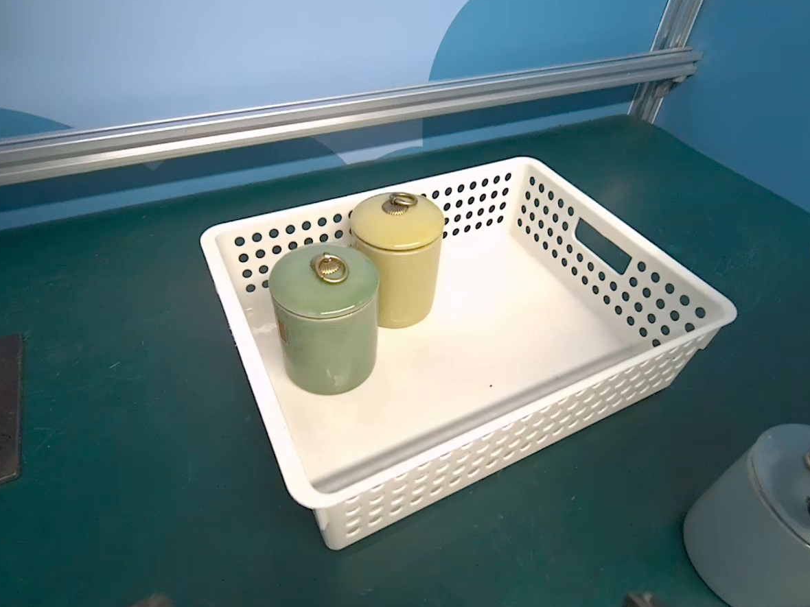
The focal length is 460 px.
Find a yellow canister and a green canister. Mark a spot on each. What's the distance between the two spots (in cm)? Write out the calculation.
Yellow canister: at (395, 220), depth ≈ 35.9 cm
Green canister: at (327, 278), depth ≈ 30.9 cm
Gap in the image plane ≈ 6.6 cm
Depth gap = 35.9 - 30.9 = 5.0 cm
Distance = √(gap in the image plane² + depth gap²) = √(6.6² + 5.0²) = 8.3 cm
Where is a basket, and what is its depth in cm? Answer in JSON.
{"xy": [569, 320], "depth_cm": 41.9}
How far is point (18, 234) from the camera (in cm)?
47.9
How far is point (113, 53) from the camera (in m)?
0.45
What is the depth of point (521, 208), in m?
0.51
